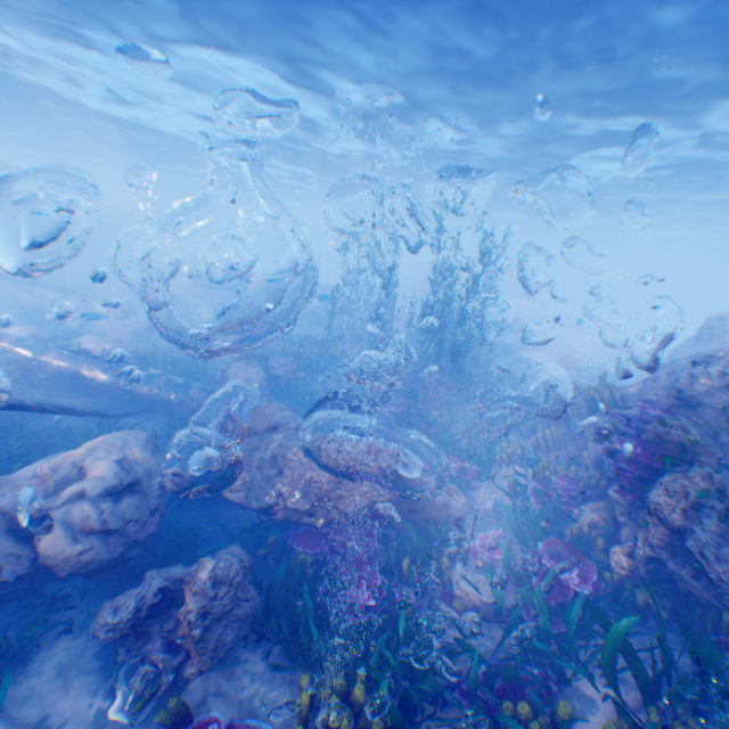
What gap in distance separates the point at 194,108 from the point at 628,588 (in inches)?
1032

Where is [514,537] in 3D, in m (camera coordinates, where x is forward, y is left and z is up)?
(7.33, -3.01, -3.47)

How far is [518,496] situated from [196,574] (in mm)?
7746

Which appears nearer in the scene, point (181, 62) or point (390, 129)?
point (181, 62)

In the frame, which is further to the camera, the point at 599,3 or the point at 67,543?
the point at 599,3

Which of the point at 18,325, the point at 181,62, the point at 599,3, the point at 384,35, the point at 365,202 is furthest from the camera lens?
the point at 365,202

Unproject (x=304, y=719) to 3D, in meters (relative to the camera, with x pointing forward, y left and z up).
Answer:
(4.46, 0.73, -4.34)

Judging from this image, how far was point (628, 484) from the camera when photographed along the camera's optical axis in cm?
653

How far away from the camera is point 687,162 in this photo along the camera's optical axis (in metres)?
19.2

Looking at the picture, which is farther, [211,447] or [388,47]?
[388,47]

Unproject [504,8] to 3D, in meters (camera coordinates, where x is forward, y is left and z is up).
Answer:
(9.87, -3.78, 9.64)

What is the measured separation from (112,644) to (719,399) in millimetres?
13376

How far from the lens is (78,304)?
22844 mm

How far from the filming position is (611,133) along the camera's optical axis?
55.4 feet

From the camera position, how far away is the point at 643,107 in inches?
559

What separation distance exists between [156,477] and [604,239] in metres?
61.8

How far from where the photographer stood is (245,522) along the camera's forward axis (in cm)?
871

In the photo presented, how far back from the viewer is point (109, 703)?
16.1ft

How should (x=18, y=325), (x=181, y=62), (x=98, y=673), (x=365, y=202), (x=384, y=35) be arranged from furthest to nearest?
1. (x=365, y=202)
2. (x=18, y=325)
3. (x=181, y=62)
4. (x=384, y=35)
5. (x=98, y=673)

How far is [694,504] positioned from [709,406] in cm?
532

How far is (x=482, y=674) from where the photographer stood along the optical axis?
521 centimetres

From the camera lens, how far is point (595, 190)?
2683 centimetres

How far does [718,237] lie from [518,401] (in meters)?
43.4
